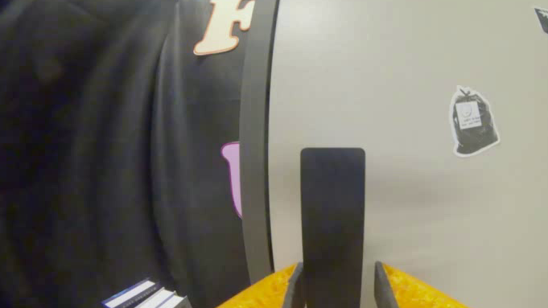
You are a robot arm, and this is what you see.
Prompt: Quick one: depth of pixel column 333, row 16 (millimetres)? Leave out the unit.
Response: 155

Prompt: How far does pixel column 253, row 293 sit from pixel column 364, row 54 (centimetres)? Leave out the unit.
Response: 16.9

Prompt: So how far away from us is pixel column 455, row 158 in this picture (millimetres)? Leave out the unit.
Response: 140

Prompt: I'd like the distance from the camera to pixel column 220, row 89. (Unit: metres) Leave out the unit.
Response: 0.747

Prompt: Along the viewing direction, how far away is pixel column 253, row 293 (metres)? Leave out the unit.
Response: 0.108

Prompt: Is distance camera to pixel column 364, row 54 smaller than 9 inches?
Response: yes

